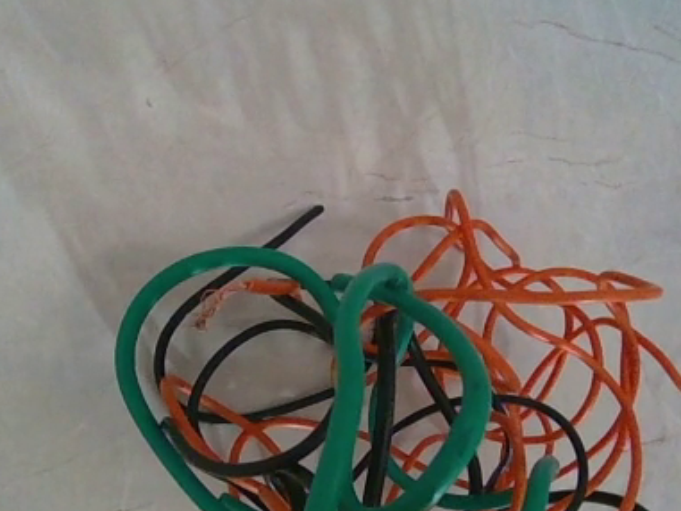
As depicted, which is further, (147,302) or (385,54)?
(385,54)

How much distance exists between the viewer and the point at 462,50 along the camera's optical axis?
161 mm

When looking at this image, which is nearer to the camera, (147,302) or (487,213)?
(147,302)

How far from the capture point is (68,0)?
0.113 metres

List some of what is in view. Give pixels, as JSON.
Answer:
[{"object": "cables", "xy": [456, 377]}]

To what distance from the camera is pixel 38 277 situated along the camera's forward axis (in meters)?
0.110

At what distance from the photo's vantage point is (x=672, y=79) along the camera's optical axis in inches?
8.14

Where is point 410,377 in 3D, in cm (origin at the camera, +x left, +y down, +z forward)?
(-1.5, 2.7, 15.5)

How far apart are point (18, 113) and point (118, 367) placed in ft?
0.140

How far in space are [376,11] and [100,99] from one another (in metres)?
0.061

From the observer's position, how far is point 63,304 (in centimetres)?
11.2

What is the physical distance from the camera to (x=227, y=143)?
0.423 feet

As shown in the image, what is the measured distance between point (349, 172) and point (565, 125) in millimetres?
67

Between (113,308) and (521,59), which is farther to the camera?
(521,59)

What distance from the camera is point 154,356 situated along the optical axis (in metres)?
0.121

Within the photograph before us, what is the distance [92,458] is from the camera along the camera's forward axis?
4.53 inches

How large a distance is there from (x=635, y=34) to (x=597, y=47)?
1.6 centimetres

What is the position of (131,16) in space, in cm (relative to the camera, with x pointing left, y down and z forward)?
(3.5, -3.9, 11.8)
